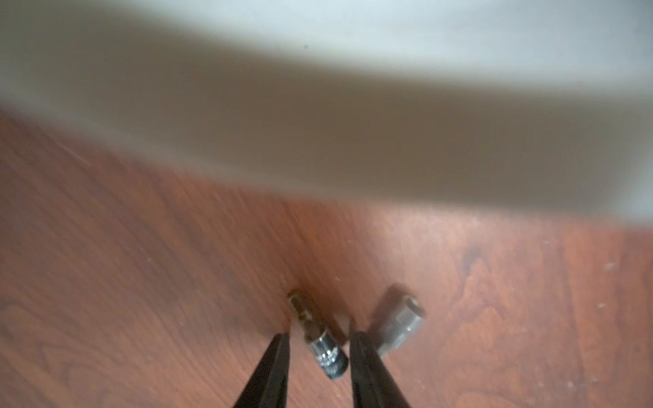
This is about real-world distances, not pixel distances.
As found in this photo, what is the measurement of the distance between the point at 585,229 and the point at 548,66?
0.059 meters

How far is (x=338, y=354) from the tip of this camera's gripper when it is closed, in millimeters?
11

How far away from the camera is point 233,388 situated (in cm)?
11.6

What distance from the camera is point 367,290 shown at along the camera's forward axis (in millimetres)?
94

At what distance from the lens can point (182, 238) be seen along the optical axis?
8.8 centimetres

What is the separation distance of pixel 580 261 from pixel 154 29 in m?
0.164

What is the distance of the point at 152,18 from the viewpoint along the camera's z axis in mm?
65

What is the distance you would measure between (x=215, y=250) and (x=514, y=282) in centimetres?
12.0

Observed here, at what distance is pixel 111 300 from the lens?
9.9 centimetres

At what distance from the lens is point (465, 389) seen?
0.372 feet

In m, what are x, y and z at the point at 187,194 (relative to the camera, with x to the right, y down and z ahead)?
(-0.049, -0.005, 0.082)

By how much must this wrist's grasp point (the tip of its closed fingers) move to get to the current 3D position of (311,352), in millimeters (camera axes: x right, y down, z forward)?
(-5, 12, 11)

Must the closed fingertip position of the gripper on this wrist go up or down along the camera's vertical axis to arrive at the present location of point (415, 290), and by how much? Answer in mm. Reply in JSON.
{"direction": "up", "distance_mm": 19}

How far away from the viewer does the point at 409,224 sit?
0.084m

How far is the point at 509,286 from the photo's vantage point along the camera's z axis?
0.305 ft

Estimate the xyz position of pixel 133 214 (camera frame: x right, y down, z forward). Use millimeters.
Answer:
(-70, 2, 85)

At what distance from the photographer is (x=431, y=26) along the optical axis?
6.2cm

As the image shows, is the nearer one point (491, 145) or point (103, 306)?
point (491, 145)

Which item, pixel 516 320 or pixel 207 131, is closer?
pixel 207 131

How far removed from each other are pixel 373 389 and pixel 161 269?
8.8 cm

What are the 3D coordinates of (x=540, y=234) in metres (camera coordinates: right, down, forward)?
(0.081, 0.009, 0.085)

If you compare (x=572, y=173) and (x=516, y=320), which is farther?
(x=516, y=320)

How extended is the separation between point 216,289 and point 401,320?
3.11 inches

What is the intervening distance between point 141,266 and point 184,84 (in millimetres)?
70

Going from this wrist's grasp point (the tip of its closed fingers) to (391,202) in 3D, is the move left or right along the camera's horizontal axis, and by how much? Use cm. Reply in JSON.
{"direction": "right", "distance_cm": 2.5}
